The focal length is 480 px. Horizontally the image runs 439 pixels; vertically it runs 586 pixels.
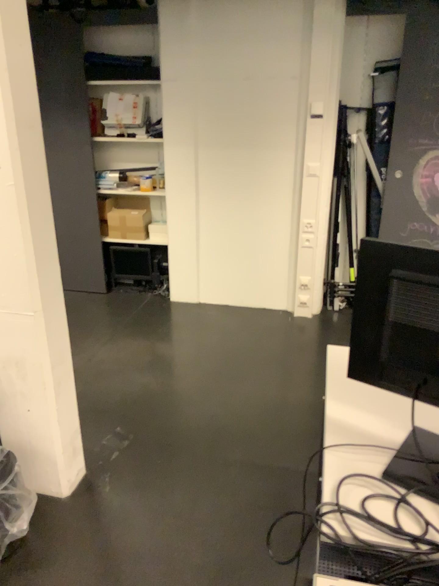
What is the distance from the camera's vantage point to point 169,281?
12.9ft

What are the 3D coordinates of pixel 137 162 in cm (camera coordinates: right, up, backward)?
(-67, 102, -396)

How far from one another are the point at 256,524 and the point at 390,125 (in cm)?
264

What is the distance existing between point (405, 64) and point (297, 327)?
73.9 inches

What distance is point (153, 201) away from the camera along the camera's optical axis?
159 inches

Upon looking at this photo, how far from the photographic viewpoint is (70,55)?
3521 millimetres

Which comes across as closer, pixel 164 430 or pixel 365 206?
pixel 164 430

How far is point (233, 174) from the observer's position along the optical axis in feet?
11.5

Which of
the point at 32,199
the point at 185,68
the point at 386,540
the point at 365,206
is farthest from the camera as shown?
the point at 365,206

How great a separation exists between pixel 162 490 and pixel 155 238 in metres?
2.36

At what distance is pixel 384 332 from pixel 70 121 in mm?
3316

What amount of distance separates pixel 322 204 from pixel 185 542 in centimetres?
247

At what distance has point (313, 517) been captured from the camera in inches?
58.5

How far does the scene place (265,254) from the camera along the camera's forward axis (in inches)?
145

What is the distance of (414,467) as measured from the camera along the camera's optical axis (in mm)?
1071

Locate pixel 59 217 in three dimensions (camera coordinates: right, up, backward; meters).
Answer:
(-1.30, 0.56, -3.93)

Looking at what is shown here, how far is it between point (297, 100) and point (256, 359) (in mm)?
1728

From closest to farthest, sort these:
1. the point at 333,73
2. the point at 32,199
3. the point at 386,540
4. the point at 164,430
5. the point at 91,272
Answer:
the point at 386,540
the point at 32,199
the point at 164,430
the point at 333,73
the point at 91,272

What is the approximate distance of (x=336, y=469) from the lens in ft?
3.57

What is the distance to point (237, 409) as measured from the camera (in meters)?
2.55

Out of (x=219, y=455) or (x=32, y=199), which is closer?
(x=32, y=199)

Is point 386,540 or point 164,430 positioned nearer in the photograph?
point 386,540

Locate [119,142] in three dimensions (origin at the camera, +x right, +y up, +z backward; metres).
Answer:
(-0.79, 1.15, -3.84)
